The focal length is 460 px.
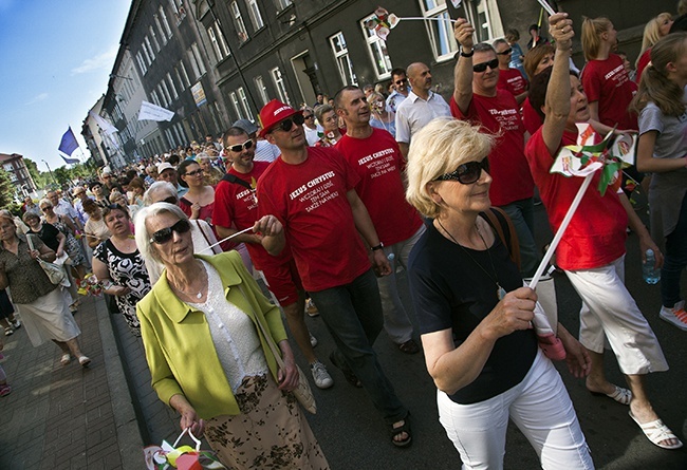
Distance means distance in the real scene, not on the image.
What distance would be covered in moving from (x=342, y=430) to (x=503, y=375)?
1.90m

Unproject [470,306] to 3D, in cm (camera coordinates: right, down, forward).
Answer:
(50, 28, 180)

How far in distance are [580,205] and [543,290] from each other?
0.74 meters

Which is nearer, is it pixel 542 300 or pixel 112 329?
pixel 542 300

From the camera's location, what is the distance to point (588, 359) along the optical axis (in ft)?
6.74

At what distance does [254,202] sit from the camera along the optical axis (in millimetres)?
4035

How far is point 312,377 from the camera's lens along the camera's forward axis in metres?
4.21

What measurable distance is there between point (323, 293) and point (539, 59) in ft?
9.95

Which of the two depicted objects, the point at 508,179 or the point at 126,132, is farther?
the point at 126,132

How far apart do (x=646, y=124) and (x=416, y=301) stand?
227 cm

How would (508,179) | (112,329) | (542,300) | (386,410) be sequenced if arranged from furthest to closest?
(112,329)
(508,179)
(386,410)
(542,300)

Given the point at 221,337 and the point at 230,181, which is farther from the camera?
the point at 230,181

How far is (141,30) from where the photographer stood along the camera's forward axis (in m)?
41.7

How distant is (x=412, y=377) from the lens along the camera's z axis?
368cm

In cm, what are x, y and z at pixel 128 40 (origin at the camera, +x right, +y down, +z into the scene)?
(-2238, -2023, 4744)

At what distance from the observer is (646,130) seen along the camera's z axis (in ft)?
9.73

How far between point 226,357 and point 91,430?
301cm

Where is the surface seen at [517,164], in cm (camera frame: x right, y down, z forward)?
(141, -57, 370)

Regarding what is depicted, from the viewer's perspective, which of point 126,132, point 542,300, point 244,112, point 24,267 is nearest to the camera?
point 542,300

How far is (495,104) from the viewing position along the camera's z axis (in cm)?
375

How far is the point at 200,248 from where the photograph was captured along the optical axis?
2949 millimetres

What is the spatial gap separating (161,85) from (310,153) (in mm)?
45139

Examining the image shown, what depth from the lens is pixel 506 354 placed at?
183 cm
